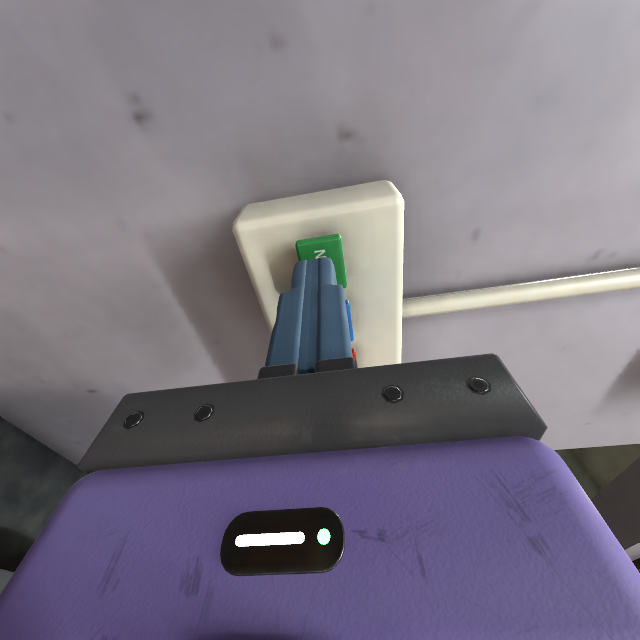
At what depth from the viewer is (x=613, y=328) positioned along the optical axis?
259 millimetres

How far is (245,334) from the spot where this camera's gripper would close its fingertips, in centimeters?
13.5

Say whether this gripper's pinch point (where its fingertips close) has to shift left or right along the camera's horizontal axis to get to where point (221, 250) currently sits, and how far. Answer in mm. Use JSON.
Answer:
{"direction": "left", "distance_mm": 72}

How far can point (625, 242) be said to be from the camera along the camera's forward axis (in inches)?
8.13

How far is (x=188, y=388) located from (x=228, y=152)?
0.512 feet

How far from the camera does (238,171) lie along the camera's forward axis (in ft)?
0.581

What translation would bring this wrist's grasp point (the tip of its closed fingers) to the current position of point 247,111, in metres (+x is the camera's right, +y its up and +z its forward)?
(-0.039, 0.097, 0.006)

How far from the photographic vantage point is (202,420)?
0.208 feet

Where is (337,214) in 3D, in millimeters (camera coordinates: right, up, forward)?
(10, 58, 155)

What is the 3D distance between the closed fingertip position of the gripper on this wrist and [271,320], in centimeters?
6.3

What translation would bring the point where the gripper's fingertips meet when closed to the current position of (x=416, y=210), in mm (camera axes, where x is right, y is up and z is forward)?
(68, 54, 40)

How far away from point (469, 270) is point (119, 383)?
0.366 m

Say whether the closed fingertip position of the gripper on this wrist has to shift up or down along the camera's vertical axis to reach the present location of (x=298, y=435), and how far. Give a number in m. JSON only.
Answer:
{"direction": "down", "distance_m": 0.044}

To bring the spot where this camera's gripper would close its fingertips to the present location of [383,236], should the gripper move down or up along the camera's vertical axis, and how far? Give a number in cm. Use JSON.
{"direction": "up", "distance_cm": 2.8}

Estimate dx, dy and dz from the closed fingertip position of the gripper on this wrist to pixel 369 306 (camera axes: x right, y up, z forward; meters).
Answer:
(0.036, -0.011, 0.041)

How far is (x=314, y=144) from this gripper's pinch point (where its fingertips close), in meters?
0.086

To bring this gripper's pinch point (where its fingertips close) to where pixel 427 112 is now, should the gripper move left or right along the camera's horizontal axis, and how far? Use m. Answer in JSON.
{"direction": "right", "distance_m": 0.062}

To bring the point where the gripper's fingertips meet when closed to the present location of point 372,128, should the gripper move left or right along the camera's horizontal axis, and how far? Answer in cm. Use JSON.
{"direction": "right", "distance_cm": 3.2}

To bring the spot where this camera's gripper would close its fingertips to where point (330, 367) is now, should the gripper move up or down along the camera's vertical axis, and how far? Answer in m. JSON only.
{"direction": "down", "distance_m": 0.034}

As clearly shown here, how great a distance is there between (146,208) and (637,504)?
115.5 centimetres
